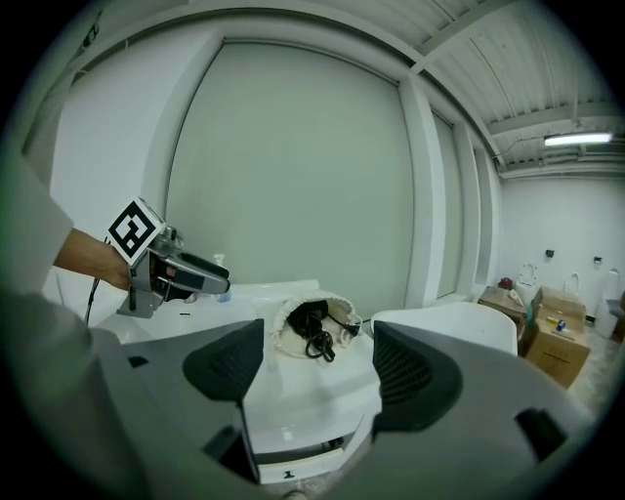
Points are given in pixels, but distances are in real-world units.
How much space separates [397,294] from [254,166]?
1.266m

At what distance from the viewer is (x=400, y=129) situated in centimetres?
90.8

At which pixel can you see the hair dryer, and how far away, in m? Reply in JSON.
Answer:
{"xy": [307, 317], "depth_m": 0.338}

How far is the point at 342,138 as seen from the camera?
2.498 feet

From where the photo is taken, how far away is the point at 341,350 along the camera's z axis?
0.976 ft

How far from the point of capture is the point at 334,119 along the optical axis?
2.412 ft

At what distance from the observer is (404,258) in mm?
1007

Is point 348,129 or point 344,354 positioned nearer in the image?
point 344,354

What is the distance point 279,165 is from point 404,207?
0.893 metres

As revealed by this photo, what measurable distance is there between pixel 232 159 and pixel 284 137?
11.58 inches

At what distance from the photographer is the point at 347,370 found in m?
0.235

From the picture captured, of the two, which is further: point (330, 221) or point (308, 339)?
point (330, 221)

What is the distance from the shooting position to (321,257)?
78.7 centimetres

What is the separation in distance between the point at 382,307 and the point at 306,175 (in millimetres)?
1011

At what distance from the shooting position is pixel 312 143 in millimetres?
711

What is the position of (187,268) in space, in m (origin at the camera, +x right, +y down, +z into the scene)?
(-0.169, 0.025, 0.160)

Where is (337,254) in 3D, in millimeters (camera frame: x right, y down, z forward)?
(127, 27, 815)

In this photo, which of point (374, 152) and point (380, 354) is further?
point (374, 152)
